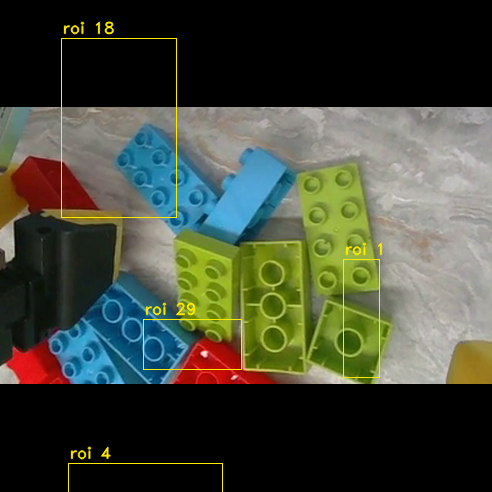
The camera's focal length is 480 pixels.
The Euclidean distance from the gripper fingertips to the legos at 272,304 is 0.152 metres.
